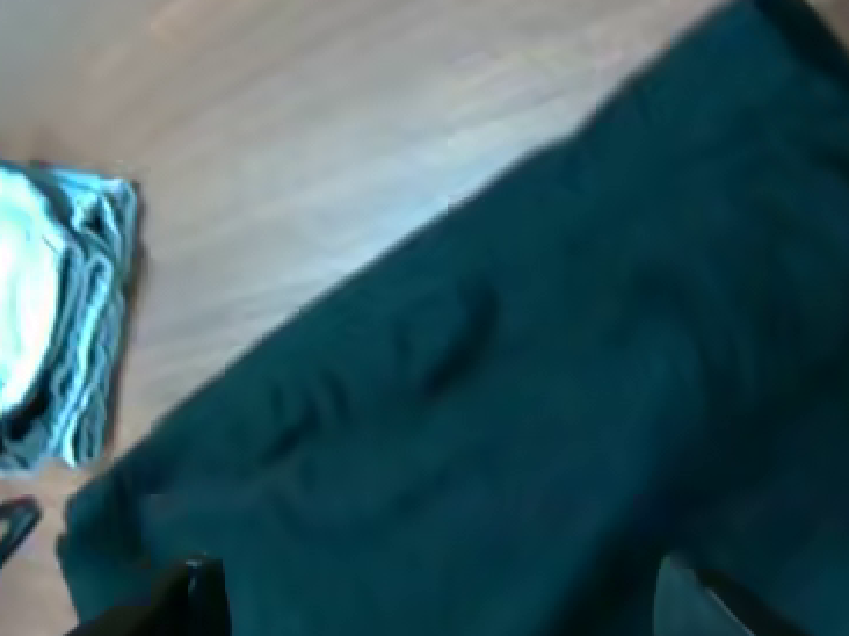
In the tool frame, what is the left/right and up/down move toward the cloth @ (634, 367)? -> Right: 6 centimeters and down: 5 centimeters
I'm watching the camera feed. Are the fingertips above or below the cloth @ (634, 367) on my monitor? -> Below
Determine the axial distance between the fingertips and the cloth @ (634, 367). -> 14 centimeters
